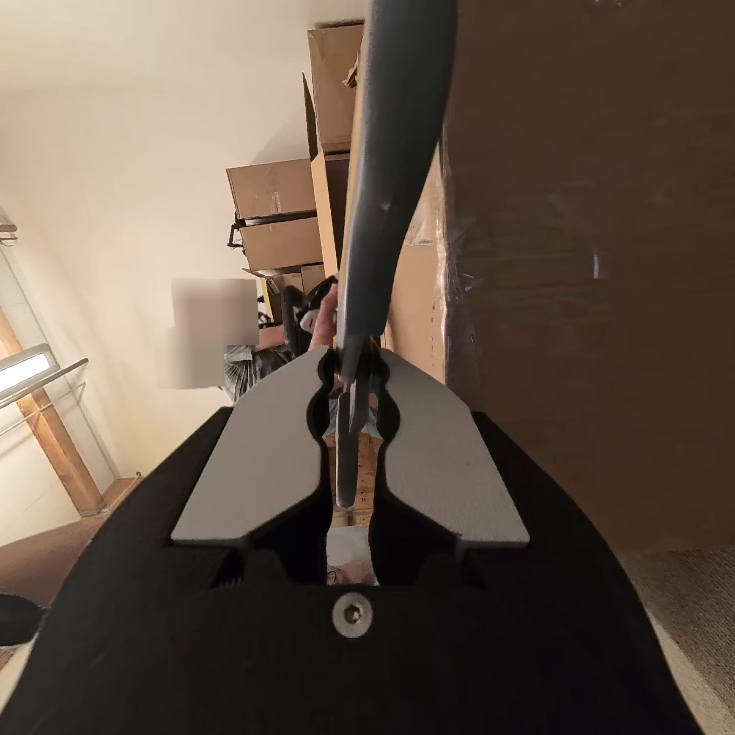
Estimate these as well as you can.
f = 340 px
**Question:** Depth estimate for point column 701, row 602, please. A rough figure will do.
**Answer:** ~48cm

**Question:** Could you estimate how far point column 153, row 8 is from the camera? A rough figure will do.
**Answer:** ~168cm

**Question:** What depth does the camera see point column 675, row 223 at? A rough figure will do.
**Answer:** ~26cm

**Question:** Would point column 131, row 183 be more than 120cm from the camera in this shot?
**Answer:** Yes

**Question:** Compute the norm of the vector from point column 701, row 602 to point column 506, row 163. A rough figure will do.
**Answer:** ~65cm

